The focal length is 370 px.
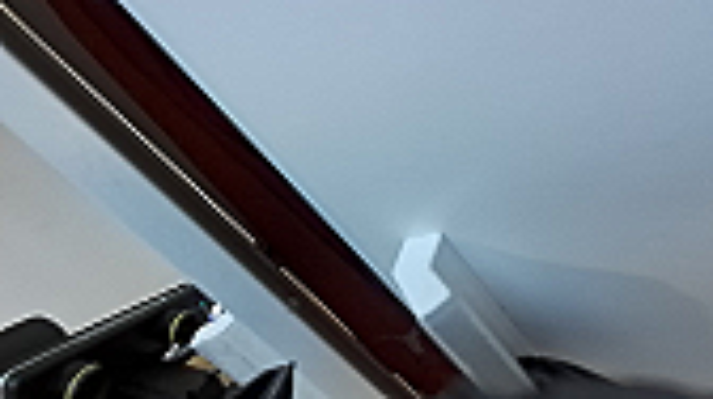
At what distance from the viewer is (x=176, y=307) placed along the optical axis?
0.613 ft

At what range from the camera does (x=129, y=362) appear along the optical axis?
0.570 feet

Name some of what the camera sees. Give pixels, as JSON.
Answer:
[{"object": "dark reddish strip", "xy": [244, 214]}]

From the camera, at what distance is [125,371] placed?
0.172 meters
